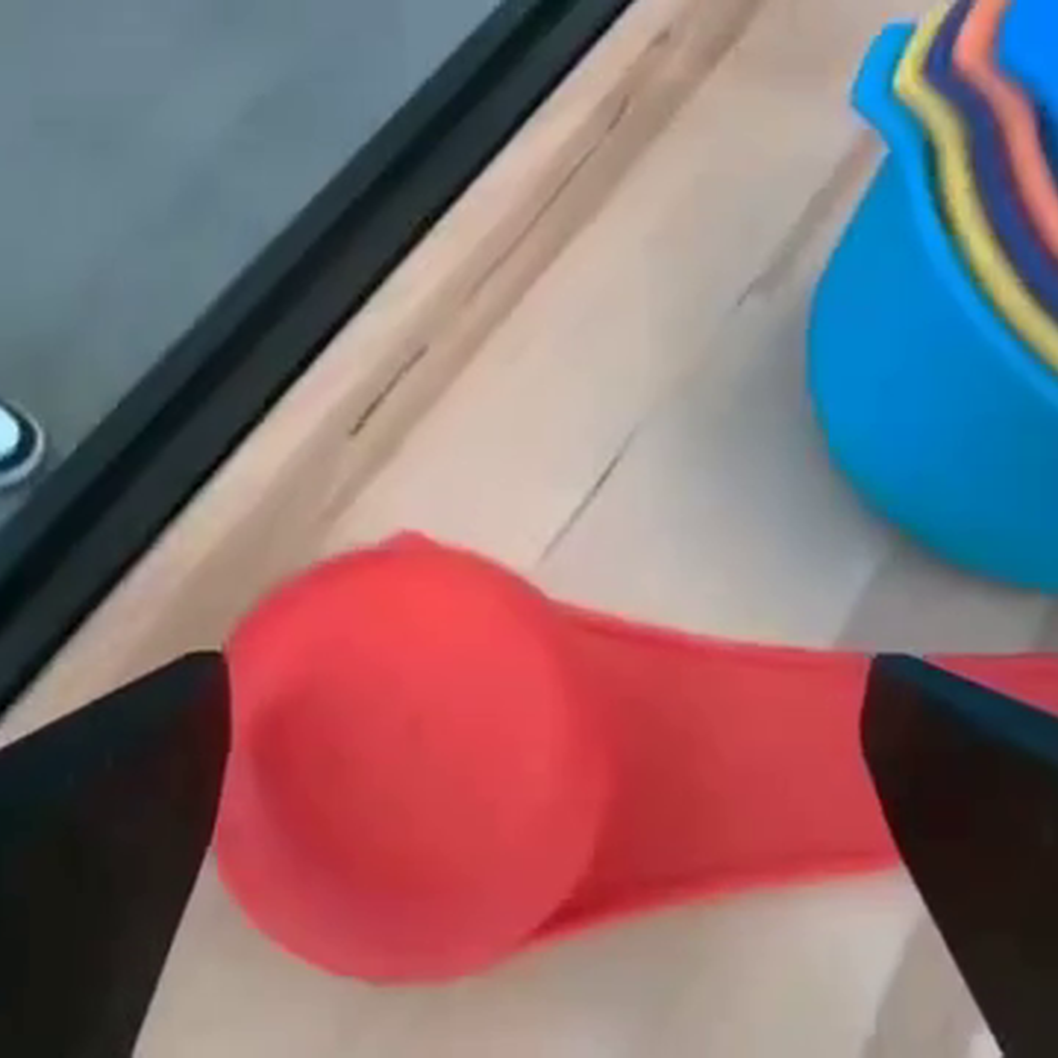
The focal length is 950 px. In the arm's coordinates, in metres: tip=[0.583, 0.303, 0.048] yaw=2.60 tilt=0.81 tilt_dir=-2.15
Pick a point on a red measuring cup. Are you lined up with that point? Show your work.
Red measuring cup: pixel (483, 780)
Going straight down, the gripper lands at: (558, 699)
Gap right in the image ≈ -0.009 m
Gap up in the image ≈ -0.009 m
Image right, in the arm's axes = (cos(yaw), sin(yaw)) = (cos(2.60), sin(2.60)) = (-0.857, 0.516)
Image up, in the arm's axes = (-sin(yaw), cos(yaw)) = (-0.516, -0.857)
Move = gap right * image right + gap up * image up = -0.009 * (-0.857, 0.516) + (-0.009) * (-0.516, -0.857) = (0.012, 0.003) m
Goal = tip + move = (0.583, 0.303) + (0.012, 0.003) = (0.595, 0.306) m
Distance to move = sqrt(0.012^2 + 0.003^2) = 0.012 m
Lined up (within 0.02 m)? 0.012 < 0.02, so yes
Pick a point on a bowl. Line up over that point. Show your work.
Bowl: pixel (392, 747)
Going straight down, the gripper lands at: (558, 699)
Gap right in the image ≈ -0.019 m
Gap up in the image ≈ -0.006 m
Image right, in the arm's axes = (cos(yaw), sin(yaw)) = (cos(2.60), sin(2.60)) = (-0.857, 0.516)
Image up, in the arm's axes = (-sin(yaw), cos(yaw)) = (-0.516, -0.857)
Move = gap right * image right + gap up * image up = -0.019 * (-0.857, 0.516) + (-0.006) * (-0.516, -0.857) = (0.019, -0.005) m
Goal = tip + move = (0.583, 0.303) + (0.019, -0.005) = (0.602, 0.298) m
Distance to move = sqrt(0.019^2 + (-0.005)^2) = 0.01965 m
Lined up before moving (within 0.02 m)? 0.01965 < 0.02, so yes
